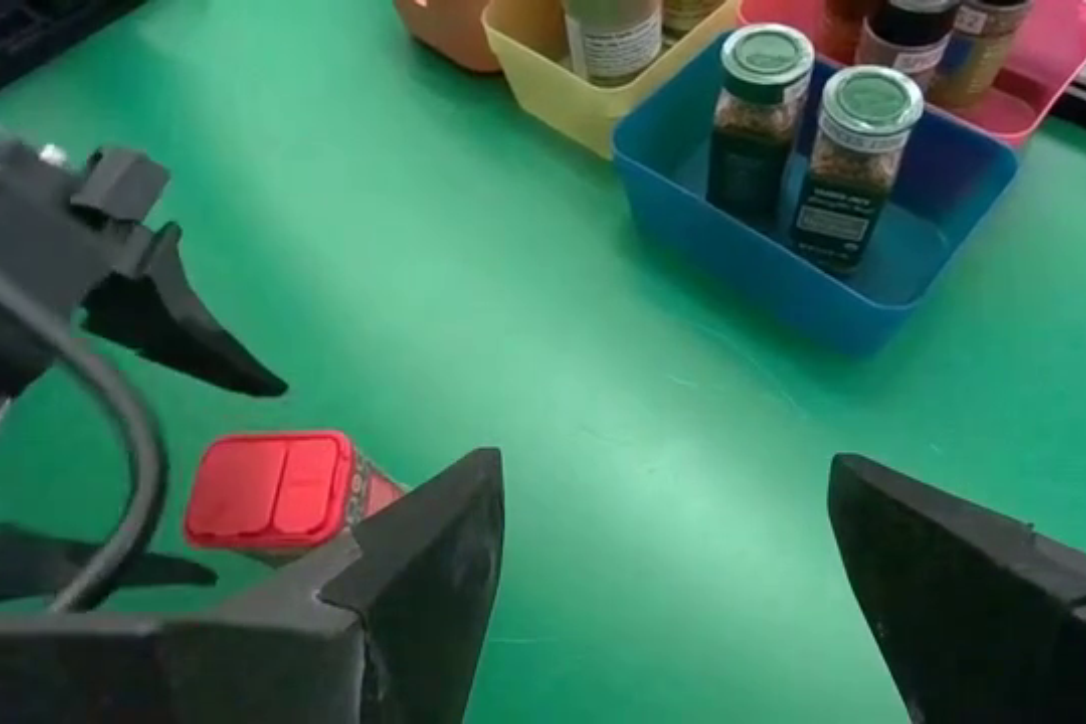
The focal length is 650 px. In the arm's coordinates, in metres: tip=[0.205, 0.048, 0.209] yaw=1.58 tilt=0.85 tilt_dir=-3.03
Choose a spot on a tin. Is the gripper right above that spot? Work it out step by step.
Tin: at (270, 489)
Where the gripper would land: (688, 625)
Offset right in the picture ≈ -0.165 m
Offset up in the picture ≈ 0.044 m
Picture right, in the arm's axes = (cos(yaw), sin(yaw)) = (cos(1.58), sin(1.58)) = (-0.009, 1.000)
Picture up, in the arm's axes = (-sin(yaw), cos(yaw)) = (-1.000, -0.009)
Move = offset right × picture right + offset up × picture up = -0.165 × (-0.009, 1.000) + 0.044 × (-1.000, -0.009) = (-0.043, -0.165) m
Goal = tip + move = (0.205, 0.048) + (-0.043, -0.165) = (0.162, -0.117) m
Distance to move = √((-0.043)² + (-0.165)²) = 0.171 m
Lined up (within 0.02 m)? 0.171 ≥ 0.02, so no
